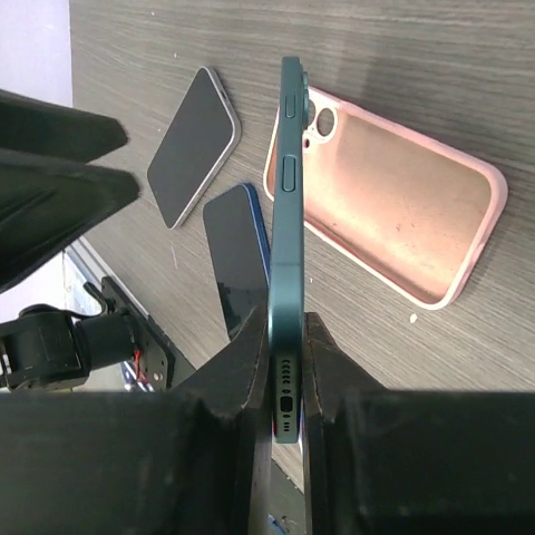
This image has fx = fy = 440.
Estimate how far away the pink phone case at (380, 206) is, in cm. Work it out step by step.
True span ≈ 7.9 cm
Opposite edges: (356, 262), (413, 131)
Apparent span = sqrt((413 - 356)^2 + (262 - 131)^2) = 143 px
Distance = focal length * true span / apparent span = 440 * 7.9 / 143 = 24.3 cm
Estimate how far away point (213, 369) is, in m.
0.091
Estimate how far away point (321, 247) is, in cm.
28.3
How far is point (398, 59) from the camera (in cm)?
21.9
